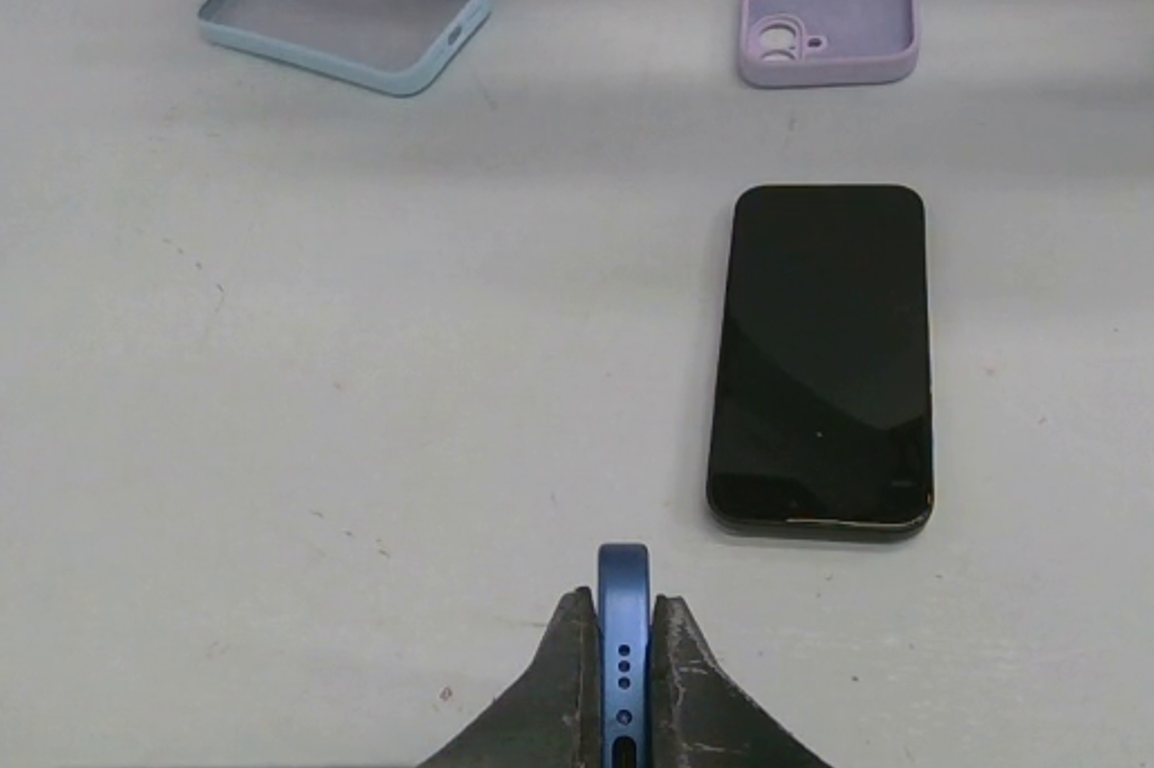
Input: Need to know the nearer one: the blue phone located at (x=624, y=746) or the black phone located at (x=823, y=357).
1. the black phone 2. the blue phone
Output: 2. the blue phone
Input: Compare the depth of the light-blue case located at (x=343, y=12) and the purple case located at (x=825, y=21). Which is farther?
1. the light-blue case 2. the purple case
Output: 1. the light-blue case
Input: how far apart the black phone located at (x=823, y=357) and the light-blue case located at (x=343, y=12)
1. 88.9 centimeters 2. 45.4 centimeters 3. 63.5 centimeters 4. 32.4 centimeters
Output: 4. 32.4 centimeters
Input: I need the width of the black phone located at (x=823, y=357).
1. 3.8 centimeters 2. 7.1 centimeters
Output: 2. 7.1 centimeters
